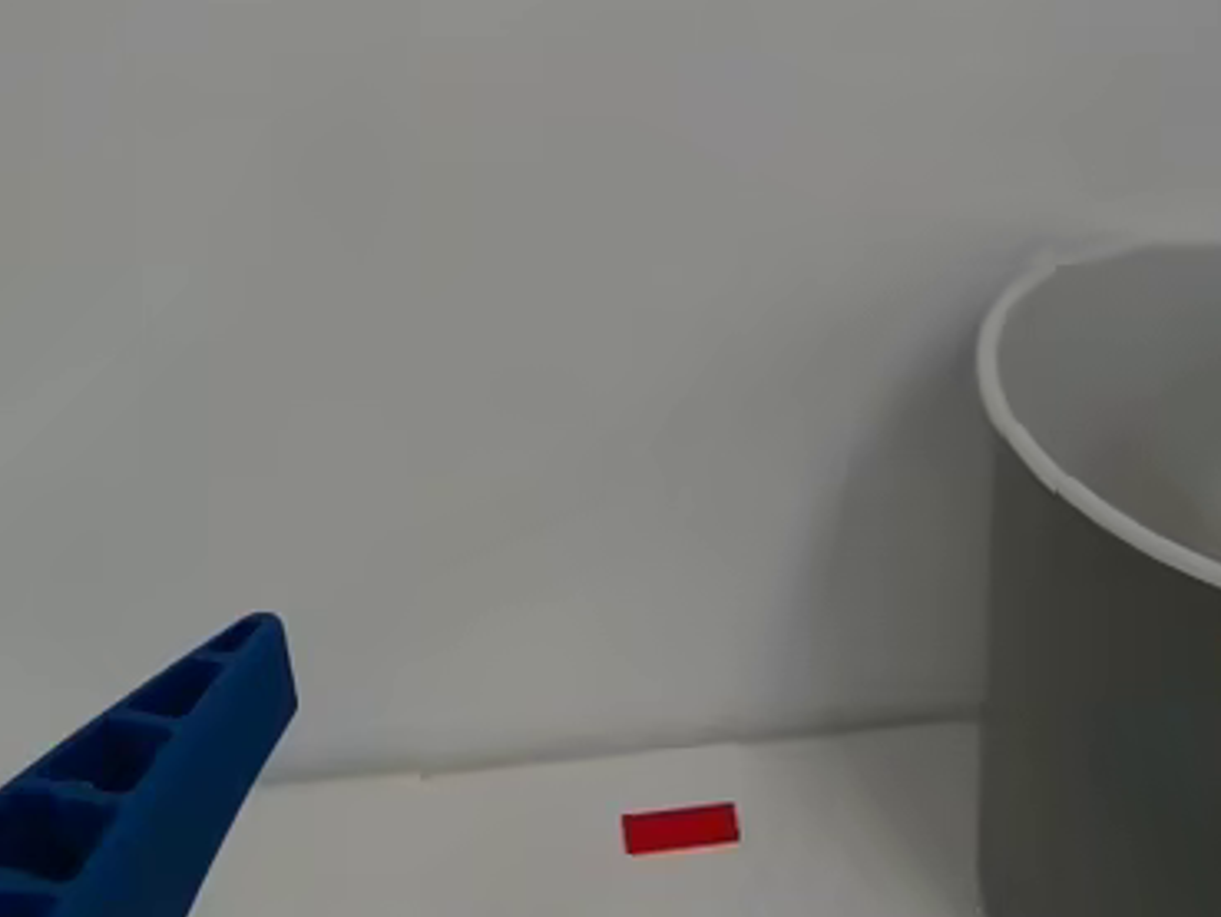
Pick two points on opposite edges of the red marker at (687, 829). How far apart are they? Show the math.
Actual size ~ 4.7 cm
Endpoints: (620, 837), (738, 823)
Size in the image = sqrt((738 - 620)**2 + (837 - 823)**2) = 119 px
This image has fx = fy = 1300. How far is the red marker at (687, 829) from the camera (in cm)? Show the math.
Depth = focal length * actual size / size in the image = 1300 * 4.7 / 119 = 51.3 cm
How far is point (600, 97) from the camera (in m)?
0.42
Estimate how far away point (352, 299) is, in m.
0.43
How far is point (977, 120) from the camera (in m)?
0.45
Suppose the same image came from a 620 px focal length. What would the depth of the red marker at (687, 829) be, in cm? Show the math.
Depth = focal length * actual size / size in the image = 620 * 4.7 / 119 = 24.5 cm
